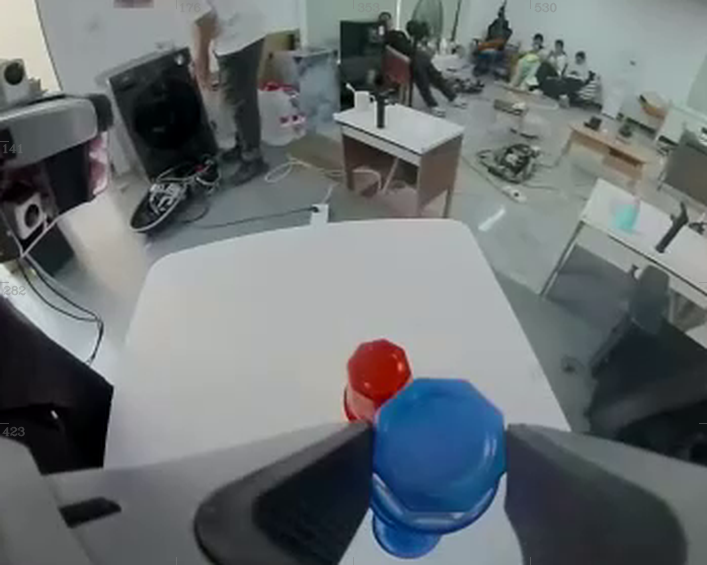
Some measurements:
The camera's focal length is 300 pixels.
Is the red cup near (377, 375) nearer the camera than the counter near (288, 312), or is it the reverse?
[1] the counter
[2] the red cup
2
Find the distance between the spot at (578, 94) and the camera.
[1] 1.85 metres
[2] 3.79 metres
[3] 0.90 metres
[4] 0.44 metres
2
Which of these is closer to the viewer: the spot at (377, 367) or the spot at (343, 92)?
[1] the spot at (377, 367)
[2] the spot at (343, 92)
1
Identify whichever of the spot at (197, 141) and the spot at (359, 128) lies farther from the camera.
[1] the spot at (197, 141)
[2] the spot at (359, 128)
1
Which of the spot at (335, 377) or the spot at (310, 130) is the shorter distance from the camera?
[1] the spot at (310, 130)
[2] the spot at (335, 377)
2
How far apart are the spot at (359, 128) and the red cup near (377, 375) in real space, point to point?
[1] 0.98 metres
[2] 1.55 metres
2
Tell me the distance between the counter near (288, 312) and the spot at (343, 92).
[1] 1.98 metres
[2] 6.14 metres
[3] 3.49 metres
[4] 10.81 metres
3
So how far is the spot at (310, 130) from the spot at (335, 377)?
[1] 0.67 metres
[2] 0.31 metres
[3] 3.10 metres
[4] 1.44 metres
3
